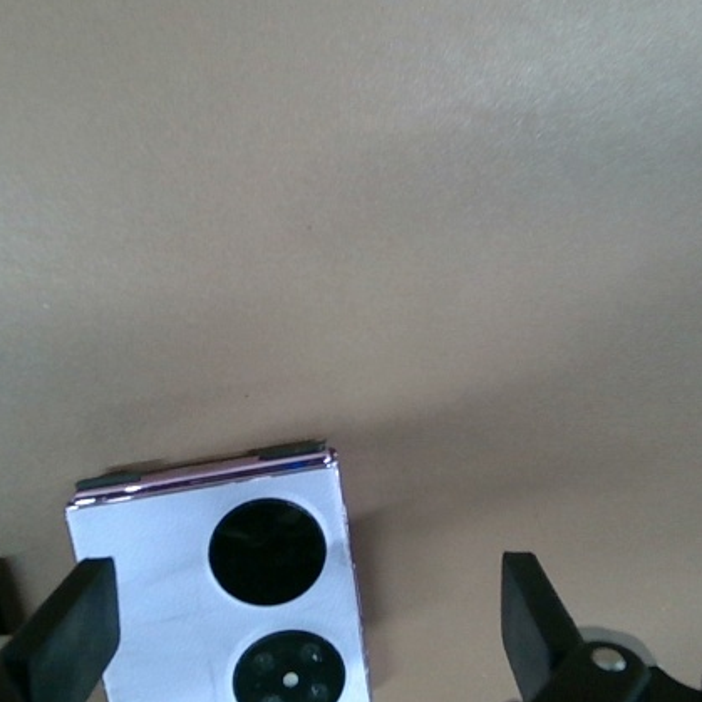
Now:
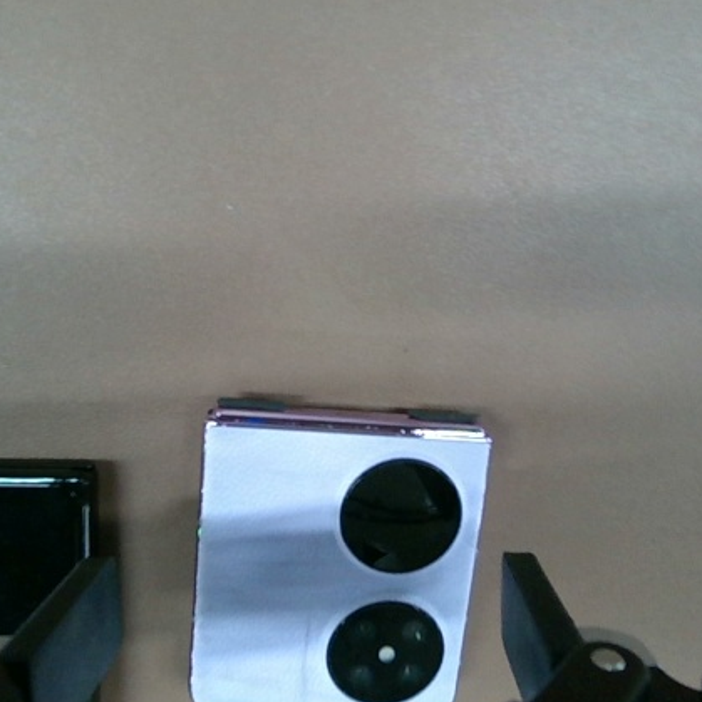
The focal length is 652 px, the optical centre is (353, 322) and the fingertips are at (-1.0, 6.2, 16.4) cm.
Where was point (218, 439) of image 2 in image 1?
[80, 521]
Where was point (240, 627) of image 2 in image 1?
[148, 684]
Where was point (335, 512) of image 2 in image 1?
[205, 562]
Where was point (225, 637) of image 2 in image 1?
[136, 696]
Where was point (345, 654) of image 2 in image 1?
[252, 688]
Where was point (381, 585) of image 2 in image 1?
[268, 618]
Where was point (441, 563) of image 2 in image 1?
[318, 587]
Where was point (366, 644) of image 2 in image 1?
[268, 675]
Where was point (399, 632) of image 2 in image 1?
[297, 657]
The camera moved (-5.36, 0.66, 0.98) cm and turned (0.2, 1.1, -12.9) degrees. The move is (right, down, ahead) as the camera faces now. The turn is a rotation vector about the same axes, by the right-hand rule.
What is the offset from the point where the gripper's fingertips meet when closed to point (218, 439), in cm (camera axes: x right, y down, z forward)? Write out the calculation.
Same point in image 1: (80, 521)
Lens distortion: small
Corrected for the turn = (80, 521) rotated by (-0.2, -1.1, 12.9) degrees = (27, 457)
Parallax in x = 27 − 218 = -191 px
Pixels from centre = 27 − 353 = -326 px
Depth = (focal length × move right − pixels from centre × move ahead) ÷ parallax = (652 × (-5.36) − (-326) × 0.98) ÷ (-191) = (-3494.72 − (-319.48)) ÷ (-191) = -3175.24 ÷ (-191) = 16.6 cm
Right of the camera = (x − centre x) × depth ÷ focal length = (218 − 353) × 16.6 ÷ 652 = -3.4 cm
Down from the camera = (y − centre y) × depth ÷ focal length = (439 − 322) × 16.6 ÷ 652 = 3.0 cm
From the fingertips = (right, down, depth) − fingertips = (-3.4, 3.0, 16.6) − (-1.0, 6.2, 16.4) = (-2.4, -3.2, 0.2) cm
Between the fingers? no
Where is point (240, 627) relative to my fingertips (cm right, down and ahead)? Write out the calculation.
Same point in image 1: (148, 684)
Lens distortion: small
Corrected for the turn = (148, 684) rotated by (-0.2, -1.1, 12.9) degrees = (57, 633)
Parallax in x = 57 − 240 = -183 px
Pixels from centre = 57 − 353 = -296 px
Depth = (focal length × move right − pixels from centre × move ahead) ÷ parallax = (652 × (-5.36) − (-296) × 0.98) ÷ (-183) = (-3494.72 − (-290.08)) ÷ (-183) = -3204.64 ÷ (-183) = 17.5 cm
Right of the camera = (x − centre x) × depth ÷ focal length = (240 − 353) × 17.5 ÷ 652 = -3.0 cm
Down from the camera = (y − centre y) × depth ÷ focal length = (627 − 322) × 17.5 ÷ 652 = 8.2 cm
From the fingertips = (right, down, depth) − fingertips = (-3.0, 8.2, 17.5) − (-1.0, 6.2, 16.4) = (-2.0, 2.0, 1.1) cm
Between the fingers? no
